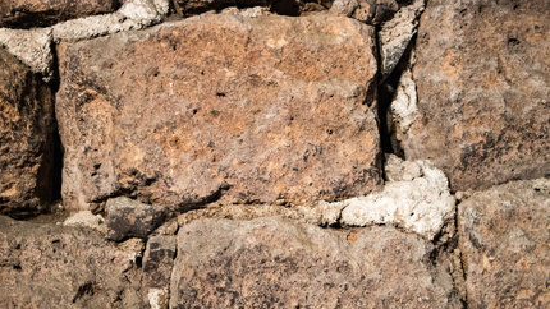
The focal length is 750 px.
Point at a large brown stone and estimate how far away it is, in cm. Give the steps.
Position in the image: (220, 113)
Opposite edges: (59, 120), (374, 102)
Size in pixels = √((374 - 59)² + (120 - 102)²) = 316 px
Real size ≈ 35.0 cm
Distance = focal length · real size / size in pixels = 750 · 35.0 / 316 = 83.1 cm
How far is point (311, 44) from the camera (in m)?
0.832
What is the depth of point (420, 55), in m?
0.858
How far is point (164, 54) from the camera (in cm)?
83.6
